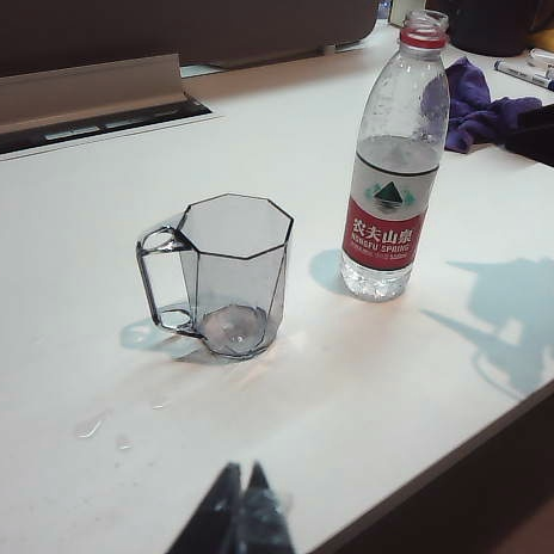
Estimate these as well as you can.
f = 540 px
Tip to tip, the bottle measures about 227 mm.
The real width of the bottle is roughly 60 mm.
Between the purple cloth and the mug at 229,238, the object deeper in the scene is the purple cloth.
